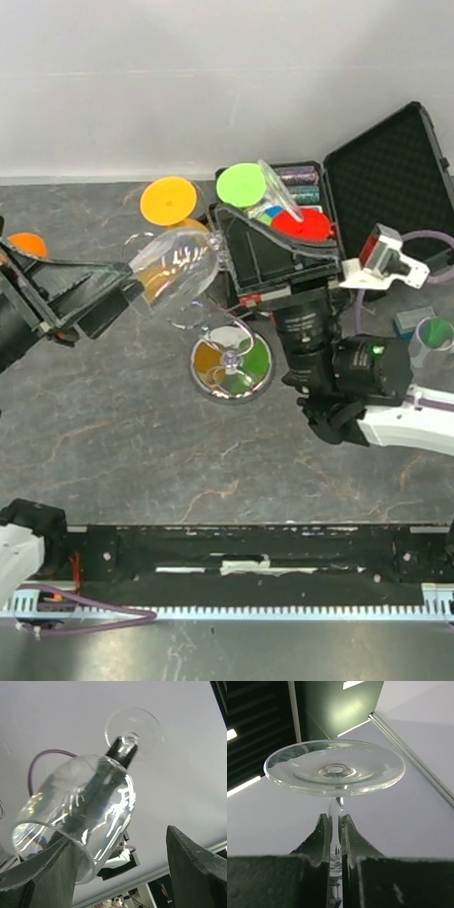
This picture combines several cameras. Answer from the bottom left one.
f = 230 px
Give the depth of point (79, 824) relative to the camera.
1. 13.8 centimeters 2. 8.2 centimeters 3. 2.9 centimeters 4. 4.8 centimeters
1
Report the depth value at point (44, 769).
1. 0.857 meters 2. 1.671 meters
1
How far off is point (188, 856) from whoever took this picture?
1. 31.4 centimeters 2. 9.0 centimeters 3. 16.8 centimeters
2
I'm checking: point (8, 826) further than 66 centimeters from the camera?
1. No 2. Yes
2
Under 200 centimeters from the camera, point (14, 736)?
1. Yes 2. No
1
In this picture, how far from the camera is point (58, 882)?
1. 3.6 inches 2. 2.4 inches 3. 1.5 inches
1
